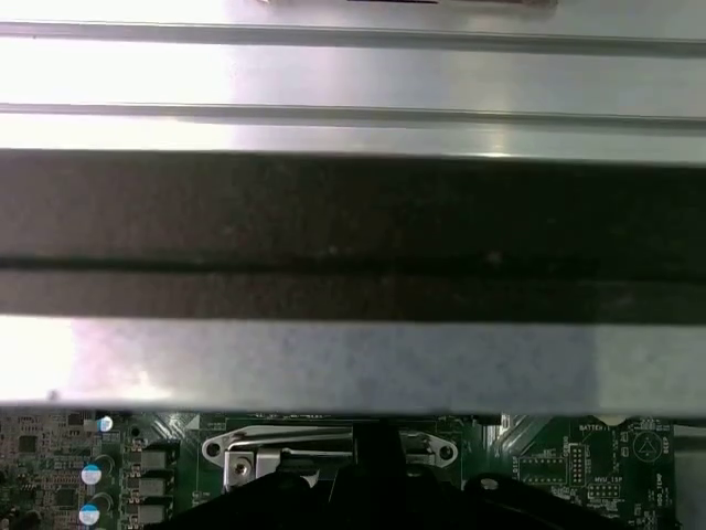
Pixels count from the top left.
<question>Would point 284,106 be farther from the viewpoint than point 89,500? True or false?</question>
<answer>true</answer>
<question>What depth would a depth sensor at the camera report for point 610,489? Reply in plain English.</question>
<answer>Seen from the camera, point 610,489 lies at a depth of 0.180 m.</answer>
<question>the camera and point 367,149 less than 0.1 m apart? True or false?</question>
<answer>false</answer>
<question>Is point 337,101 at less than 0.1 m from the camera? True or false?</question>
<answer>false</answer>
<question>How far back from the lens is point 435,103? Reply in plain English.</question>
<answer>Point 435,103 lies at roughly 0.211 m from the camera.</answer>
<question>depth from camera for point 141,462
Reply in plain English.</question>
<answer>The z-distance from the camera to point 141,462 is 0.169 m.</answer>
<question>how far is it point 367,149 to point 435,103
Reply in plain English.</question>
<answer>The distance separating point 367,149 and point 435,103 is roughly 0.040 m.</answer>
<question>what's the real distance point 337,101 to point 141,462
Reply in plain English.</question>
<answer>Straight-line distance, point 337,101 to point 141,462: 0.178 m.</answer>
